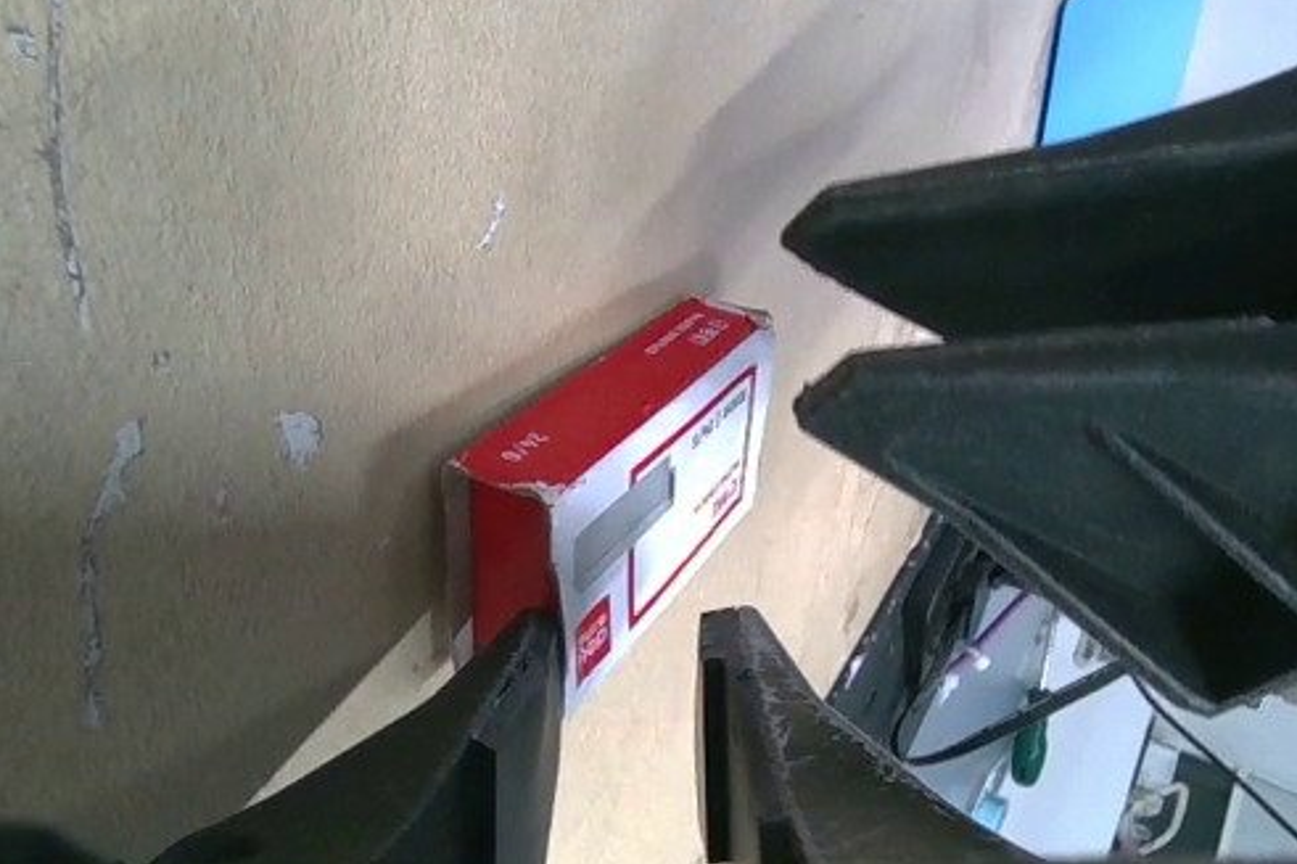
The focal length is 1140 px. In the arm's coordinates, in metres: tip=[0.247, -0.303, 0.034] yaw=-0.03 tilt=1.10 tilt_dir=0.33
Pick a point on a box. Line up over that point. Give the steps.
Box: pixel (606, 484)
Spot straight below the gripper: (473, 571)
Offset right in the picture ≈ 0.007 m
Offset up in the picture ≈ 0.016 m
Picture right, in the arm's axes = (cos(yaw), sin(yaw)) = (cos(-0.03), sin(-0.03)) = (1.000, -0.030)
Picture up, in the arm's axes = (-sin(yaw), cos(yaw)) = (0.030, 1.000)
Move = offset right · picture right + offset up · picture up = 0.007 · (1.000, -0.030) + 0.016 · (0.030, 1.000) = (0.007, 0.016) m
Target = tip + move = (0.247, -0.303) + (0.007, 0.016) = (0.254, -0.287) m
Distance to move = √(0.007² + 0.016²) = 0.017 m
Already lined up (within 0.02 m)? 0.017 < 0.02, so yes
